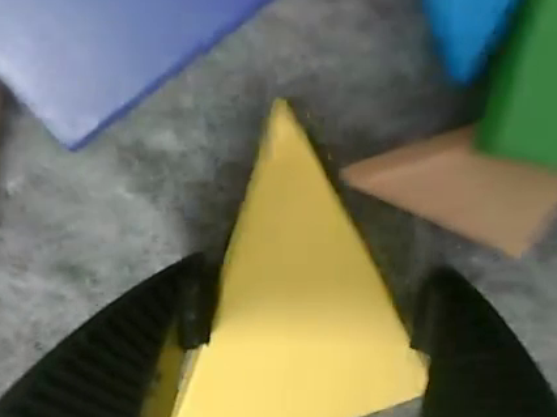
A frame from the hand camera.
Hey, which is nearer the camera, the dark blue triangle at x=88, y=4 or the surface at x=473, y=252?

dark blue triangle at x=88, y=4

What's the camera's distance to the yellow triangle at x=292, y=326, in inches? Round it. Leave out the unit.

5

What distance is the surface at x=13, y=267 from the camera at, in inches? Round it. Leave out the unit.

5

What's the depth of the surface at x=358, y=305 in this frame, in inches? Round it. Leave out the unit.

4

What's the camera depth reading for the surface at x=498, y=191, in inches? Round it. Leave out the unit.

4

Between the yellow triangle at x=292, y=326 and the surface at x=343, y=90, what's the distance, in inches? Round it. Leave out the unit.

2

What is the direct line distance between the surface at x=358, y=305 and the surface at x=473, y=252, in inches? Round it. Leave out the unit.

1

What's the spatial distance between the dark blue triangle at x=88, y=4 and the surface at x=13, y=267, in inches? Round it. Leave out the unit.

2

